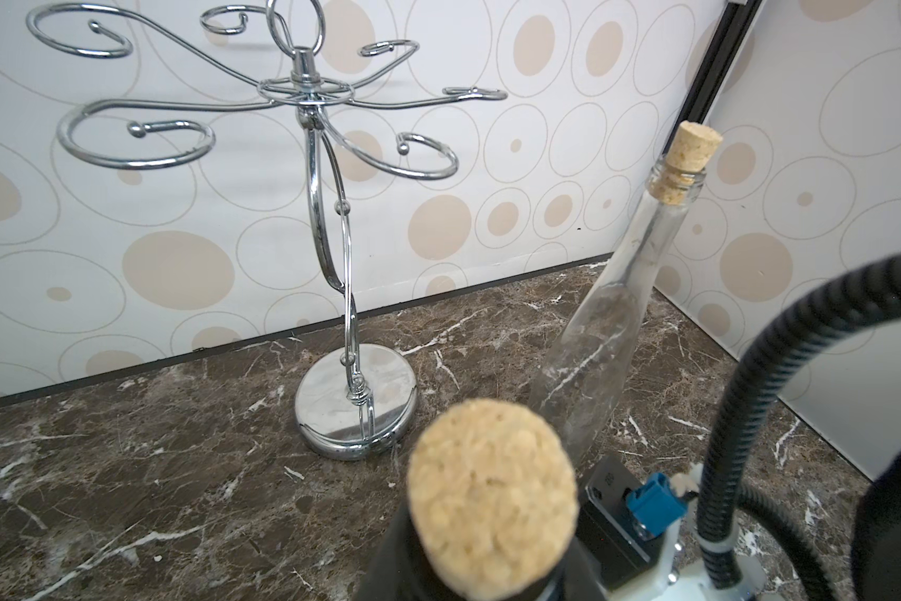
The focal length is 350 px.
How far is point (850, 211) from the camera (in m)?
0.46
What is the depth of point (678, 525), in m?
0.13
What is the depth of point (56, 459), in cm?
36.0
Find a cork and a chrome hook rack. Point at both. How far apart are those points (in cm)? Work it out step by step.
Cork: pixel (525, 522), depth ≈ 5.2 cm
Chrome hook rack: pixel (353, 418), depth ≈ 40.1 cm
Gap across the image ≈ 16.5 cm
Depth gap = 40.1 - 5.2 = 34.9 cm
Straight-line distance = sqrt(gap across the image^2 + depth gap^2) = sqrt(16.5^2 + 34.9^2) = 38.6 cm
